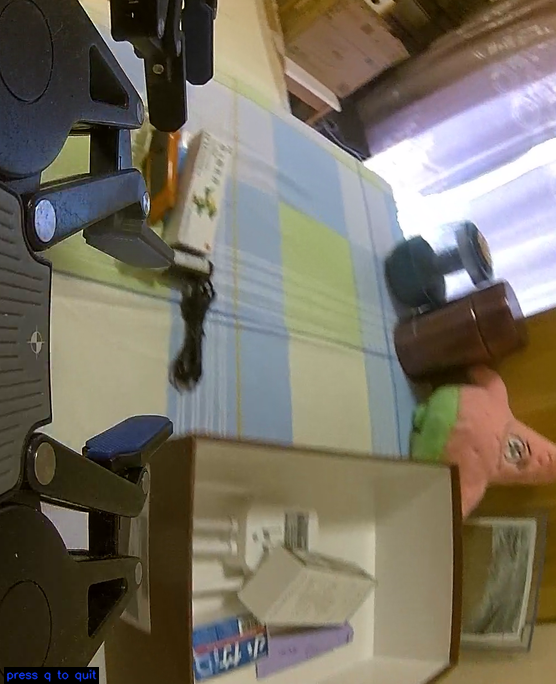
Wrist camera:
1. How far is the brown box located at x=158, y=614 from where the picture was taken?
The camera is separated from the brown box located at x=158, y=614 by 7.1 in.
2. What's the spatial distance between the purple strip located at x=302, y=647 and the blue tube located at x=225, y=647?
The distance of the purple strip located at x=302, y=647 from the blue tube located at x=225, y=647 is about 4.2 in.
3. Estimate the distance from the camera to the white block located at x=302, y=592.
The white block located at x=302, y=592 has a depth from the camera of 10.9 in.
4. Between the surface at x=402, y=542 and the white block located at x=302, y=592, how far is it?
The segment joining the white block located at x=302, y=592 and the surface at x=402, y=542 has a length of 8.1 in.
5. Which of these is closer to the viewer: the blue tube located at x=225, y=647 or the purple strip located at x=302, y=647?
In the comparison between the blue tube located at x=225, y=647 and the purple strip located at x=302, y=647, the closer to the camera is the blue tube.
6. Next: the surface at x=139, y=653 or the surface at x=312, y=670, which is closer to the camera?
Depth-wise, of the surface at x=139, y=653 and the surface at x=312, y=670, the nearer is the surface at x=139, y=653.
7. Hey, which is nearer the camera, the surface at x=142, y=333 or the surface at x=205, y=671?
Weighing the surface at x=142, y=333 against the surface at x=205, y=671 for camera distance, the nearer is the surface at x=205, y=671.
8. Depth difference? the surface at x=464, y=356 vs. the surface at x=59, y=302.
The front-to-back separation from the surface at x=59, y=302 back to the surface at x=464, y=356 is 11.2 in.
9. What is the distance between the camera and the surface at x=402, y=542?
The range from the camera to the surface at x=402, y=542 is 17.0 in.
